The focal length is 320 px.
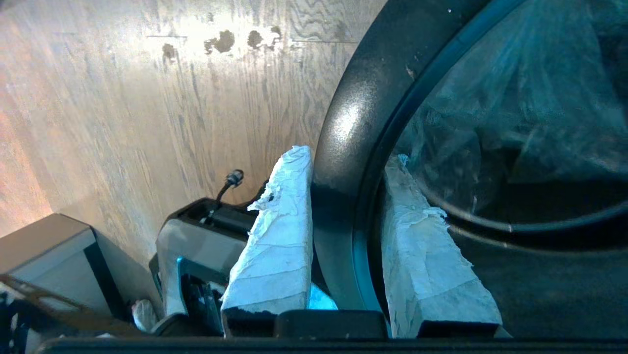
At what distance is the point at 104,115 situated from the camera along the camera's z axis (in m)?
0.955

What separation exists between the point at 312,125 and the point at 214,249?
304 mm

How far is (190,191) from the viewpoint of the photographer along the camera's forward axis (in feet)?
3.057

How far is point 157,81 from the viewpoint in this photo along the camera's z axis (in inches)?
31.26

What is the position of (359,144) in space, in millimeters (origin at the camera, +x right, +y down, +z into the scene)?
(15, -12, 111)

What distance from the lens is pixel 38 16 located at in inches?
34.99

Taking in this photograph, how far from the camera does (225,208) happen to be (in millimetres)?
581

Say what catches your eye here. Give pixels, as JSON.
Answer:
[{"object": "trash bag", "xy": [490, 113]}]

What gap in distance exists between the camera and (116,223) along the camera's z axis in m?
1.235

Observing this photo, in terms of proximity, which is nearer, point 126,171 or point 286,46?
point 286,46

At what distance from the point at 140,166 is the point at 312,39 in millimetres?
719

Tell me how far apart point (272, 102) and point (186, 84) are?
0.794 feet

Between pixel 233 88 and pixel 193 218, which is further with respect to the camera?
pixel 233 88

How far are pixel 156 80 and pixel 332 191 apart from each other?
2.707 feet

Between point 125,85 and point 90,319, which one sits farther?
point 125,85

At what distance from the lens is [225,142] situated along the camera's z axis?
0.782 meters

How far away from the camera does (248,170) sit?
78.9 centimetres

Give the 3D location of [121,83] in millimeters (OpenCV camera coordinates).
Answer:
(-530, -256, 859)
